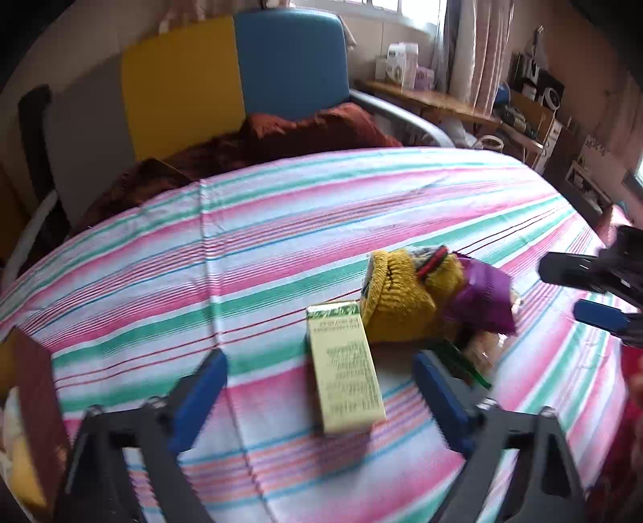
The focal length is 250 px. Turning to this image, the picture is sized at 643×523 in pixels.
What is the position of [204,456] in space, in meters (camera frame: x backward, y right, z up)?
(-0.106, -0.068, -0.103)

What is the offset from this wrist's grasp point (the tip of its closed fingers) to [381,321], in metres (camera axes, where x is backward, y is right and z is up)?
(-0.013, 0.037, 0.011)

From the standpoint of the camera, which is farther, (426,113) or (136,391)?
(426,113)

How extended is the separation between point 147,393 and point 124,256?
15.5cm

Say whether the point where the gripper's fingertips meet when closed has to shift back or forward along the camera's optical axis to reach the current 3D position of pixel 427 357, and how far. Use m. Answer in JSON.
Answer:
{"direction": "back", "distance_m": 0.033}

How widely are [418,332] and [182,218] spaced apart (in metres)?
0.251

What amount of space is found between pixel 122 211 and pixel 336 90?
751 mm

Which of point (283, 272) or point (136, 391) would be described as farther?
point (283, 272)

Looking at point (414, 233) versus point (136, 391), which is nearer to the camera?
point (136, 391)

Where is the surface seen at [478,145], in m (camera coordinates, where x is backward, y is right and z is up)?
(-0.763, 0.664, 0.568)

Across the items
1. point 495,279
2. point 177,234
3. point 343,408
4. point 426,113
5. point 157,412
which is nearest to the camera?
point 157,412

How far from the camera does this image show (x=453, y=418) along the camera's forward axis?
66 millimetres

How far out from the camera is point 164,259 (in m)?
0.197

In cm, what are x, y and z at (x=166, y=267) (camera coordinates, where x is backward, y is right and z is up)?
(-19.1, -13.7, 1.2)

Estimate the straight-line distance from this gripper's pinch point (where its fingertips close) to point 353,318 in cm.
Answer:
2.4

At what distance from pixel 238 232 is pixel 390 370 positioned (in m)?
0.175

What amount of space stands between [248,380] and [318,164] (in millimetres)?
276

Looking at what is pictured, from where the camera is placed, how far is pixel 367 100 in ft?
2.099

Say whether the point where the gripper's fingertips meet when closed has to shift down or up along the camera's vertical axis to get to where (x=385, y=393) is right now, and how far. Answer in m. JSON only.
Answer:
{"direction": "down", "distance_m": 0.035}

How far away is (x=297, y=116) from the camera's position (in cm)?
68.2

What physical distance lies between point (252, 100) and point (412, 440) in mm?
856

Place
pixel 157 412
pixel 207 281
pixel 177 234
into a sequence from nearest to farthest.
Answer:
pixel 157 412
pixel 207 281
pixel 177 234

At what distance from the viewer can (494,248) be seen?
22.6cm

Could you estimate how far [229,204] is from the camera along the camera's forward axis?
0.809ft

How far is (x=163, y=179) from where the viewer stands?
0.420 meters

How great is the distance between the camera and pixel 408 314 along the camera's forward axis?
0.140m

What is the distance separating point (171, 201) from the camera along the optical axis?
255 mm
